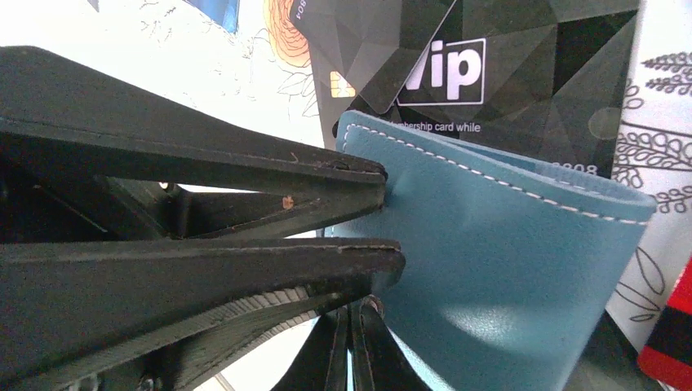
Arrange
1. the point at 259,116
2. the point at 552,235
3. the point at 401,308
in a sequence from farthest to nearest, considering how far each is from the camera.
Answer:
the point at 259,116
the point at 401,308
the point at 552,235

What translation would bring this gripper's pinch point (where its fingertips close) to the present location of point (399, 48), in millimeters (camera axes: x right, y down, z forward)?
(12, -75, 1)

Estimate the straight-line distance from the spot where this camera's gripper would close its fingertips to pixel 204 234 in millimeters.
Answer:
48

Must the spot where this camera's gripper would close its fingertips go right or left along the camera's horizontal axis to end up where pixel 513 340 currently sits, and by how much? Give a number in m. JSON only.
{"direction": "right", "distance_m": 0.032}

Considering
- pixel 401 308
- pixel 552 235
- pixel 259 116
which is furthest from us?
pixel 259 116

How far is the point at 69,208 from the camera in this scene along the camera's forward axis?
7.8 cm

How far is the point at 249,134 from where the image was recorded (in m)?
0.072

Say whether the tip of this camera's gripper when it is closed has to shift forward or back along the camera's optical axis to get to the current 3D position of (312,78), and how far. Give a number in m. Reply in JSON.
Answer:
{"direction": "forward", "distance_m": 0.030}

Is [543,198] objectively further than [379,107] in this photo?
No

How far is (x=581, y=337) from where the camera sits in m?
0.066

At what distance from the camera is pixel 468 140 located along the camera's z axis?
0.089 metres

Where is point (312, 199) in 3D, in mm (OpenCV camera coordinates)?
(-9, 0, 86)

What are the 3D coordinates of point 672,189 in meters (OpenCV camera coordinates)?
(0.061, -0.002, 0.065)

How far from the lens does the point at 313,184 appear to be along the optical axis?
0.256ft

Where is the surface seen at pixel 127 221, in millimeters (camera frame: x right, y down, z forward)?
(-53, 5, 84)

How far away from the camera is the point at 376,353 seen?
2.56 inches

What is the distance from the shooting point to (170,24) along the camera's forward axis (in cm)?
19.2

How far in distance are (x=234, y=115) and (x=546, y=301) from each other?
15.1 centimetres

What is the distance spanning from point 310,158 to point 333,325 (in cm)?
3.7

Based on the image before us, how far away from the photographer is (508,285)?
6.8 cm

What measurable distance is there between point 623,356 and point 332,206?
0.074m

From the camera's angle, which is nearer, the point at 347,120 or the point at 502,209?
the point at 502,209

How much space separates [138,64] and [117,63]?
52 millimetres

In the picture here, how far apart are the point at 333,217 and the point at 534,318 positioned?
50mm

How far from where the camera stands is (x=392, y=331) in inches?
3.51

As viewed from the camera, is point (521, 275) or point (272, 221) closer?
point (521, 275)
